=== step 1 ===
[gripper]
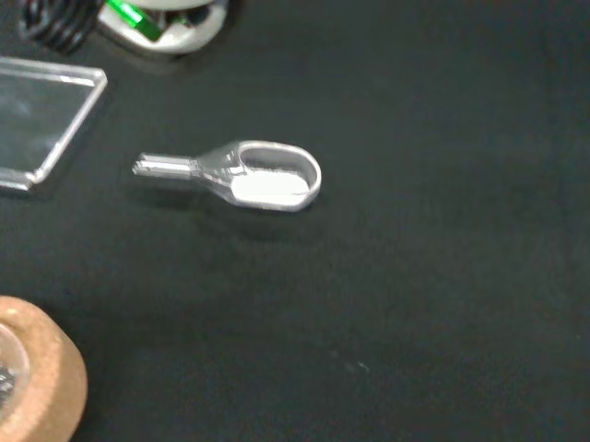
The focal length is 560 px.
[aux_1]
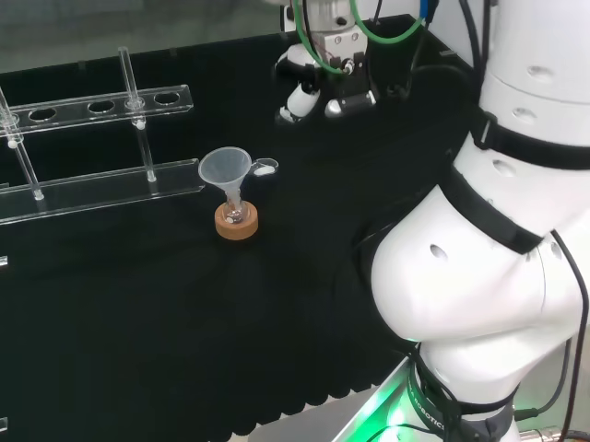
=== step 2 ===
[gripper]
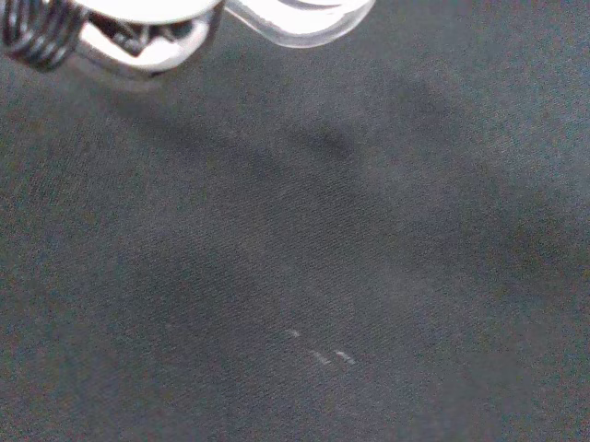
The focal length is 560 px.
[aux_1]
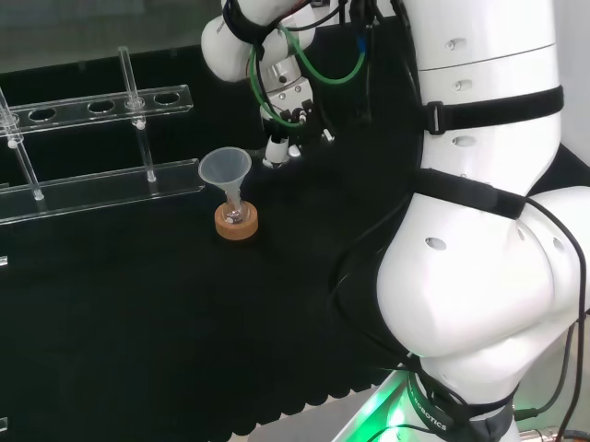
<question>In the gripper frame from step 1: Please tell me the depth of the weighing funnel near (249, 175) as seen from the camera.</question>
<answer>Approximately 31.0 cm.</answer>
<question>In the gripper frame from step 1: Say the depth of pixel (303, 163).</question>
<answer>Approximately 31.1 cm.</answer>
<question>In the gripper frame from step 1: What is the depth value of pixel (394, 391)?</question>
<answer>Approximately 25.0 cm.</answer>
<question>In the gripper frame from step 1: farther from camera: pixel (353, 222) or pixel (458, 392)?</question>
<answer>Pixel (353, 222).</answer>
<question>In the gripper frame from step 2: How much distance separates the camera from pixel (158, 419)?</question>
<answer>Approximately 12.9 cm.</answer>
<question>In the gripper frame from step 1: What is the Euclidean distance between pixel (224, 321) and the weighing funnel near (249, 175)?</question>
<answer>Approximately 8.3 cm.</answer>
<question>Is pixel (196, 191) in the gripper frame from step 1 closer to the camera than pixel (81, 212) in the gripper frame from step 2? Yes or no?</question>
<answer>No.</answer>
